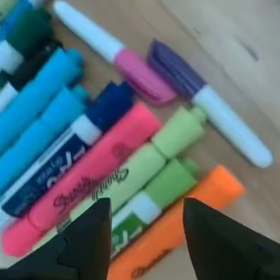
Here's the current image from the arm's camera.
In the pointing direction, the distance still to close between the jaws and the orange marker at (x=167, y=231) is 1.2 in.
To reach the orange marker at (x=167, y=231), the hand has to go right.
